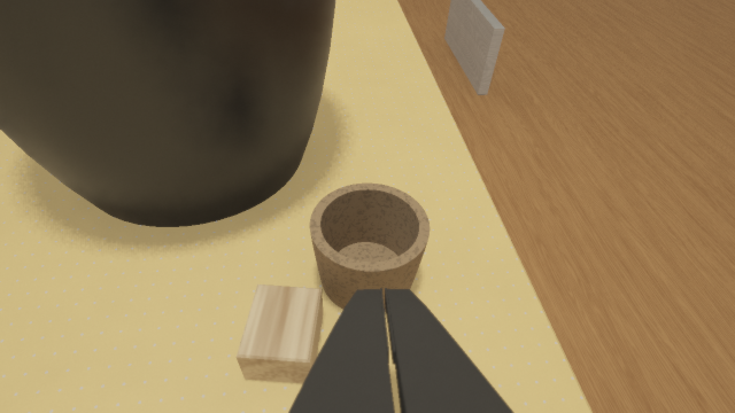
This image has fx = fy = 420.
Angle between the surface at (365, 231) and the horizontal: 84°
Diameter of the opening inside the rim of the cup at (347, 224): 1.7 in
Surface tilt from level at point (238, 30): 85°
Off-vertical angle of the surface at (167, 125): 8°
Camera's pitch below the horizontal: 45°
